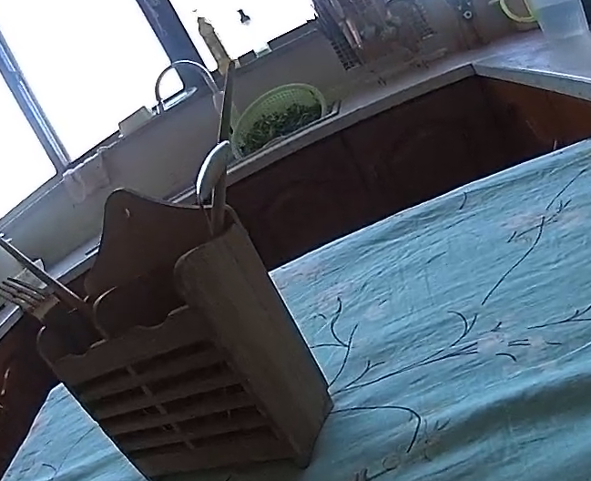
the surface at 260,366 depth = 0.30 metres
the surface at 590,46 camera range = 0.83 metres
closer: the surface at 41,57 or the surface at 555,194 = The surface at 555,194
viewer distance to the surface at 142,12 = 1.94 metres
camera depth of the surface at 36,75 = 2.03 metres
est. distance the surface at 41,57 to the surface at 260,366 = 2.15 metres
